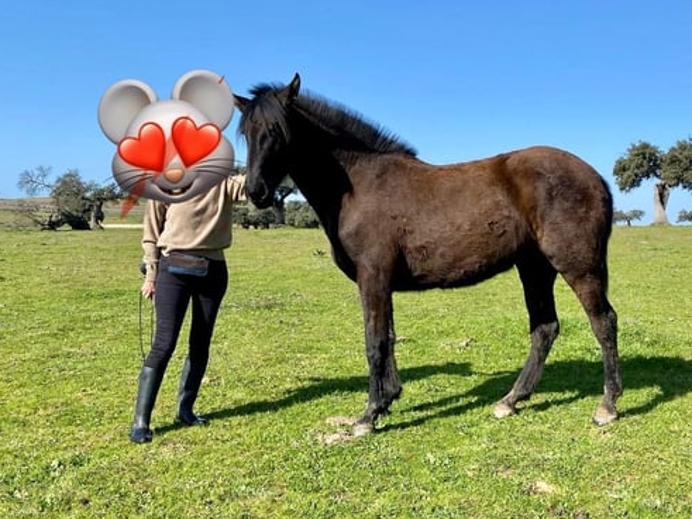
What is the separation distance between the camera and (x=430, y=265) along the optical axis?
5.64m

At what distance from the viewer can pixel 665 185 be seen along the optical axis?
5112cm

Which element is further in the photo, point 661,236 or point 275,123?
point 661,236

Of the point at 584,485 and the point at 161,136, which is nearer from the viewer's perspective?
the point at 584,485

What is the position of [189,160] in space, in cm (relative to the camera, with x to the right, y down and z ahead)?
(-124, -79, 512)

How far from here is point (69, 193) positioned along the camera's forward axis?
5386 centimetres

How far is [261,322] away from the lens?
10653 mm

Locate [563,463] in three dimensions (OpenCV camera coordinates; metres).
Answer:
(1.56, 1.47, 4.61)

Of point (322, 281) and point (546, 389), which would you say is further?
point (322, 281)

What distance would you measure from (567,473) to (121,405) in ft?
13.2

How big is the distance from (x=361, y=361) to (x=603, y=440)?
3417 millimetres

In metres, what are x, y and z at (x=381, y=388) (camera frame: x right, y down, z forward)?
(0.30, 1.11, 5.53)

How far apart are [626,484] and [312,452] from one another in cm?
222

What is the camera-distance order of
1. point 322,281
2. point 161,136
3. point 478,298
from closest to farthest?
1. point 161,136
2. point 478,298
3. point 322,281

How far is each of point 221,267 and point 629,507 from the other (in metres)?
3.56

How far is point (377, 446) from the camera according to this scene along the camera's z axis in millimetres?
5035

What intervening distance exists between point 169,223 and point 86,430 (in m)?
1.89

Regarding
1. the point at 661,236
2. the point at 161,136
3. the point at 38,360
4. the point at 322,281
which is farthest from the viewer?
the point at 661,236

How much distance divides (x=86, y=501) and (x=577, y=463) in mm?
3360

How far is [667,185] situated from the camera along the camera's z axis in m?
51.0

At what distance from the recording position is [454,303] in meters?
12.5

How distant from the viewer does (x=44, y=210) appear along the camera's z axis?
54.8 metres

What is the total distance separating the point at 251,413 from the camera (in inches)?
232
